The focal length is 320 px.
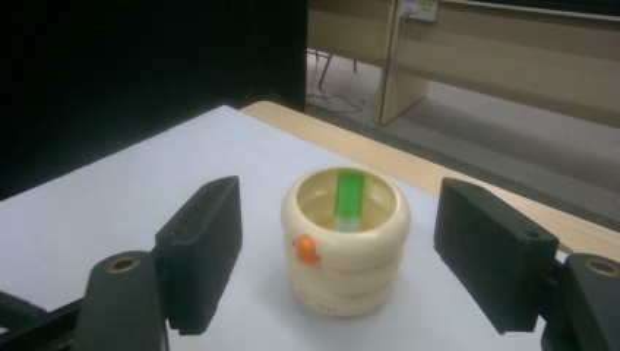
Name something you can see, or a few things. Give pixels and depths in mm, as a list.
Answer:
- cup (345, 244): 218 mm
- green stick (350, 199): 275 mm

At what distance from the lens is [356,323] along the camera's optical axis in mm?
271

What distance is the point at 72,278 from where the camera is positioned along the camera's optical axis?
307mm

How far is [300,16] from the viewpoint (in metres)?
1.25

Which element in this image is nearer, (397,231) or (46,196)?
(397,231)

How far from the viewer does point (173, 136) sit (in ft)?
1.69

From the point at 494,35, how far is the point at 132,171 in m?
1.48

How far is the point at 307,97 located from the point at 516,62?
48.80 inches

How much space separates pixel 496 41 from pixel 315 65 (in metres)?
1.56

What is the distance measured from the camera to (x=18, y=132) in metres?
0.72

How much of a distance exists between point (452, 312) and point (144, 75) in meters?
0.94

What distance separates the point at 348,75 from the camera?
252.7 centimetres

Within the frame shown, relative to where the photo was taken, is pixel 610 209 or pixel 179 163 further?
pixel 610 209

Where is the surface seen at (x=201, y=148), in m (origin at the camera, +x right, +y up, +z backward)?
(-0.166, 0.042, -0.488)

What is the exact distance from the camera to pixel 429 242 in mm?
341

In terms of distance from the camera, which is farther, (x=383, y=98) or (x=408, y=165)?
(x=383, y=98)

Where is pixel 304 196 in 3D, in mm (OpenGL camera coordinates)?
(-4, -18, -272)

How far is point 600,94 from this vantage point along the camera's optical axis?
1228mm
